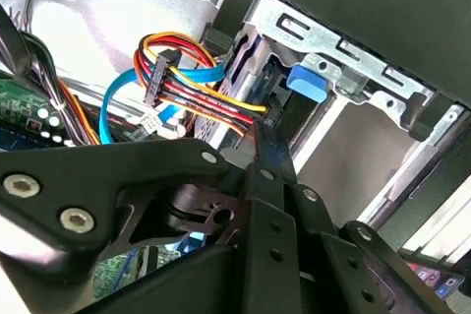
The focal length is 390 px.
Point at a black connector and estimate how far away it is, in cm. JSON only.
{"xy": [168, 58], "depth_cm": 15.8}
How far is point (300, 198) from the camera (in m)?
0.122
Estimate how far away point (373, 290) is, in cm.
8.8
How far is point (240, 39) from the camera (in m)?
0.224
